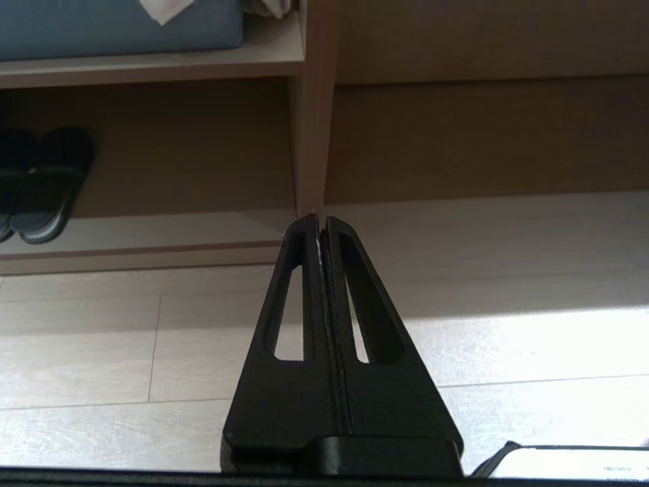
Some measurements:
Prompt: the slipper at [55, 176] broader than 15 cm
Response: No.

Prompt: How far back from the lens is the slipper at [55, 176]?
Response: Depth: 83.2 cm.

